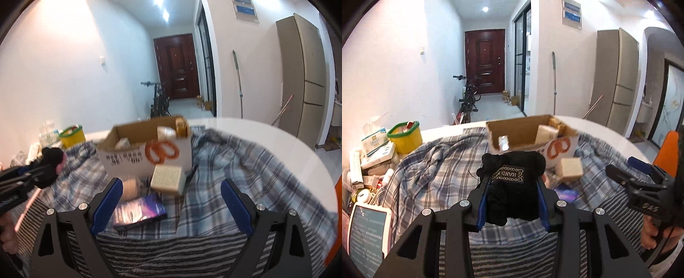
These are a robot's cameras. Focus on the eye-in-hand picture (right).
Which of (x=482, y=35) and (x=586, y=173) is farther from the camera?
(x=482, y=35)

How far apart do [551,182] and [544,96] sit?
1.54 metres

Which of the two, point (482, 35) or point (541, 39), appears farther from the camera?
point (482, 35)

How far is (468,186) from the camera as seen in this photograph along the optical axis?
0.955 feet

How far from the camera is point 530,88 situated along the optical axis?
173.8cm

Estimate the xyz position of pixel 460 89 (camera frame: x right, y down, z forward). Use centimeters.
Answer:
(-123.3, -130.2, 275.7)

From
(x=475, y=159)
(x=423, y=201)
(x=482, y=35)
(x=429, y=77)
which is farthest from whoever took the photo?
(x=482, y=35)

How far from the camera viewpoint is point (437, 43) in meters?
1.12

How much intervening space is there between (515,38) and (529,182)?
3.35 metres

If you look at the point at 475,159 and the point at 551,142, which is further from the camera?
the point at 475,159

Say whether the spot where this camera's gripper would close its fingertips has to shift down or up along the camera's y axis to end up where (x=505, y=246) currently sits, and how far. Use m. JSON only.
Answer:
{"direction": "down", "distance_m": 0.126}

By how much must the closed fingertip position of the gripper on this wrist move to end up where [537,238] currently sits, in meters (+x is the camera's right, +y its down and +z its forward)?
(0.041, 0.121, 0.044)

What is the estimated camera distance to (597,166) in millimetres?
325

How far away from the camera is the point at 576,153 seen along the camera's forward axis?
34.1 centimetres

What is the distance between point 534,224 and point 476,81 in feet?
13.93

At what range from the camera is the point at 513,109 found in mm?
2888

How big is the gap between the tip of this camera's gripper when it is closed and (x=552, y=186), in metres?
0.17

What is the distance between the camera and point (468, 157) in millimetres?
376

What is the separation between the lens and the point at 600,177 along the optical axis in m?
0.29

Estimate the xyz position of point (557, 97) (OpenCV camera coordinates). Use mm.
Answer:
(594, -634, 1628)

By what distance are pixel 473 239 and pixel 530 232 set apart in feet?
0.34

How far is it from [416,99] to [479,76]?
3.25 metres

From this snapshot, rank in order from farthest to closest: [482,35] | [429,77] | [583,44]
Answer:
1. [482,35]
2. [583,44]
3. [429,77]

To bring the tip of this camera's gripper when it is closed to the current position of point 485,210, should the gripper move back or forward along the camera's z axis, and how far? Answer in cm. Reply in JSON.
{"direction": "back", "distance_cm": 4.9}

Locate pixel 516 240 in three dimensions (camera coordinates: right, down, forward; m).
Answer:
(0.007, 0.167, 0.185)

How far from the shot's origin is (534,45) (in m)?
1.33

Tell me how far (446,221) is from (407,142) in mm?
443
